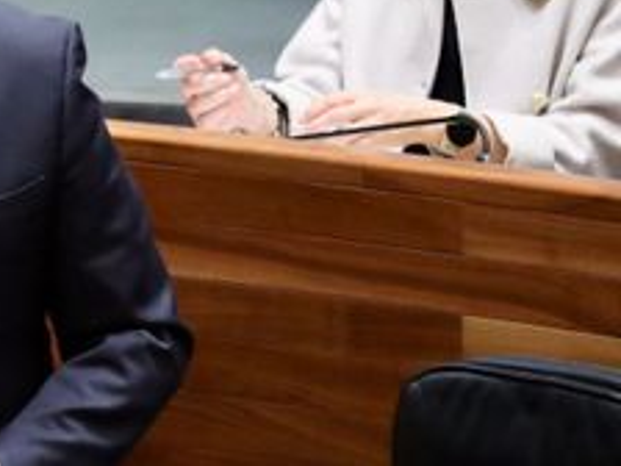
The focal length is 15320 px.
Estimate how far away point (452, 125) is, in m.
14.659
